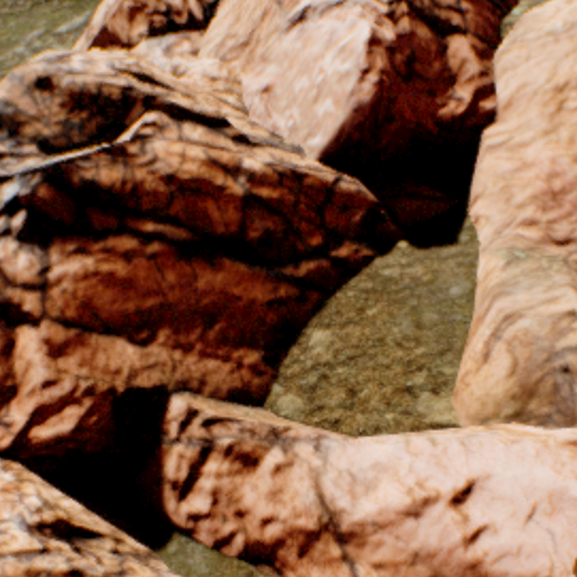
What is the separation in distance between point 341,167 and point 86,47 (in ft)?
55.2

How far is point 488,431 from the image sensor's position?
52.7 feet

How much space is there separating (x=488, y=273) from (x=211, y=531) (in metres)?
10.9

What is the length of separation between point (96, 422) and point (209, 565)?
15.5 feet

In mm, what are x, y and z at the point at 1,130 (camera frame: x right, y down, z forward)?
(-8731, -4547, 22047)

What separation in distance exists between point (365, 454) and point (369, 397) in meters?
2.44

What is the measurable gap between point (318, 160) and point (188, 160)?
17.1 ft

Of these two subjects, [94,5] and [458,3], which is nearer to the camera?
[458,3]

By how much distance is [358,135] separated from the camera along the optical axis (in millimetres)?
24019

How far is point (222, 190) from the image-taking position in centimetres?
2166

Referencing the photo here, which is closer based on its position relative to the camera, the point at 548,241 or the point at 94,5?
the point at 548,241

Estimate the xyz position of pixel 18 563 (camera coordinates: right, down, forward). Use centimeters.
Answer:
(-547, 558, 1310)

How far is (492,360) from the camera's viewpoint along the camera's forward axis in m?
17.7

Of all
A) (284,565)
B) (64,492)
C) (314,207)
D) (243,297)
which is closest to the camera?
(284,565)

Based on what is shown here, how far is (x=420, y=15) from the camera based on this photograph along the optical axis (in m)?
26.5

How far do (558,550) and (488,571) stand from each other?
4.99ft

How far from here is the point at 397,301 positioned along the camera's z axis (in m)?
21.4

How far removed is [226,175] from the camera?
22.1m

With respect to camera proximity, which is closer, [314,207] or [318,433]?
[318,433]

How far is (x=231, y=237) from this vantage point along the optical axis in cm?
2121

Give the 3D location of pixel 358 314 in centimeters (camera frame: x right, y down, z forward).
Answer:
(219, 94, 2124)

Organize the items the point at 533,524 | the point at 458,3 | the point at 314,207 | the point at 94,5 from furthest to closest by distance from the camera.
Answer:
the point at 94,5 > the point at 458,3 > the point at 314,207 > the point at 533,524

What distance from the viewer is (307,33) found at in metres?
27.0
